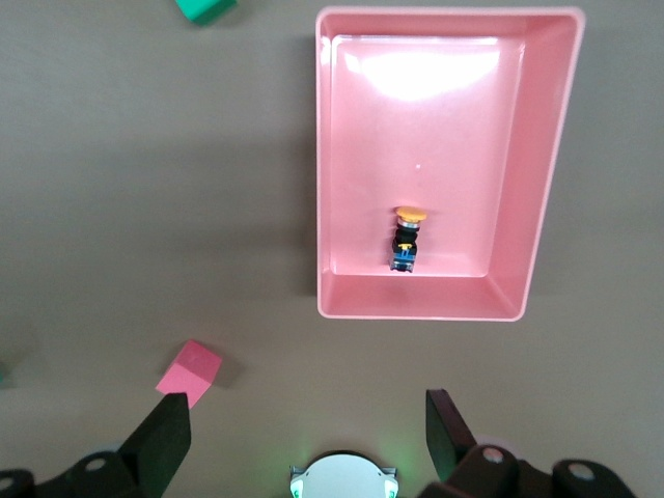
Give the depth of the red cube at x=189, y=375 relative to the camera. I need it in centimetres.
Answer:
Around 56.5 cm.
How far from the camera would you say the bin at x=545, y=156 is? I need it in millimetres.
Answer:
That's 416 mm.
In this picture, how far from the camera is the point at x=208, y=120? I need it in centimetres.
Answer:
Maybe 49.0 cm.
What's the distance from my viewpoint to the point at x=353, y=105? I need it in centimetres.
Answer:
Depth: 47.8 cm.
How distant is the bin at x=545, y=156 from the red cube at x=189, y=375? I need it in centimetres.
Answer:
Around 52.8 cm, point to point.
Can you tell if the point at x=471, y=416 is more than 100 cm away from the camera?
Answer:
No.
